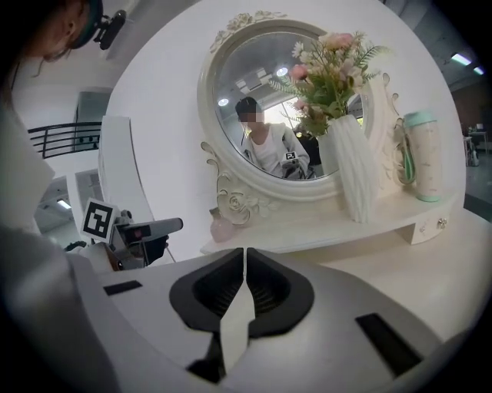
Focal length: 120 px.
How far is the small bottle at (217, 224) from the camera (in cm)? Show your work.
Physical size ~ 6.0 cm
Opposite edges: (210, 228), (228, 221)
Size in pixels = sqrt((228 - 210)**2 + (228 - 221)**2) = 19 px
Depth = focal length * physical size / size in pixels = 120 * 6.0 / 19 = 37.9 cm
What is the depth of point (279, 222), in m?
0.34
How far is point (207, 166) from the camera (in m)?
0.42
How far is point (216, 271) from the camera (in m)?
0.07
